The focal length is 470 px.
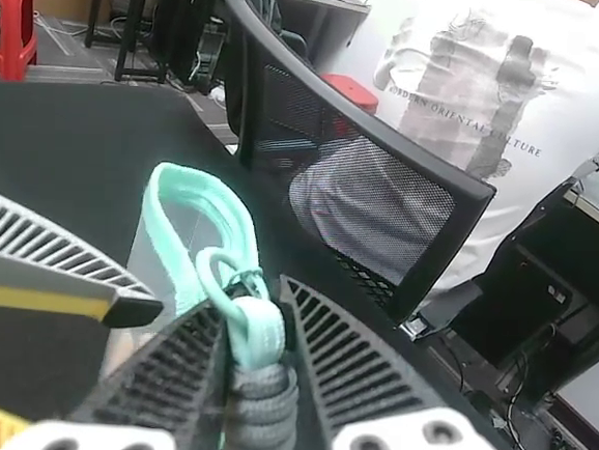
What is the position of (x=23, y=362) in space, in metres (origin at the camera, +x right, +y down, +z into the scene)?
(-0.203, 0.101, 0.350)

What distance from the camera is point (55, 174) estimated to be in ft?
1.656

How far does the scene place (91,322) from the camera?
15.55 inches

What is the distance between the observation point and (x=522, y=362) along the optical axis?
1.572 meters

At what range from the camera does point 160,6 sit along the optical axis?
2.079m

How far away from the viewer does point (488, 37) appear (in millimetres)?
672

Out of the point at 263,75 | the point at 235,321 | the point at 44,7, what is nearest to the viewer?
the point at 235,321

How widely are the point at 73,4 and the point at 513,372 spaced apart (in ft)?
7.779

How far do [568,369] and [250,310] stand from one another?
1.651 meters

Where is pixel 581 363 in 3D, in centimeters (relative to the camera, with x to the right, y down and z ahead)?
(85.3, 41.7, 144.5)

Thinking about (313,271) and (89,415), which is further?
(313,271)

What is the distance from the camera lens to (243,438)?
0.361 ft

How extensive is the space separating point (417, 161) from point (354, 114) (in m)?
0.097

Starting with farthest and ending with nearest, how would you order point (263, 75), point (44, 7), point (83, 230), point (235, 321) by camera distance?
point (44, 7), point (263, 75), point (83, 230), point (235, 321)

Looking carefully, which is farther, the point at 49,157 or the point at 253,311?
the point at 49,157

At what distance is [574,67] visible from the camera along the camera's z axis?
643mm

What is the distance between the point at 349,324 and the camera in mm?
105

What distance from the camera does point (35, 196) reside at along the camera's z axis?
0.472 metres

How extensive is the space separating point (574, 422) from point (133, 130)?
169.6 cm

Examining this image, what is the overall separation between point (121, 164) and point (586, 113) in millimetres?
621

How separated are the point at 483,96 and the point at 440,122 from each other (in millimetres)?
69

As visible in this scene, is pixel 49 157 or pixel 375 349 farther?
pixel 49 157

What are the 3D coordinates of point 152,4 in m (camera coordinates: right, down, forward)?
(-0.659, -0.990, 2.092)
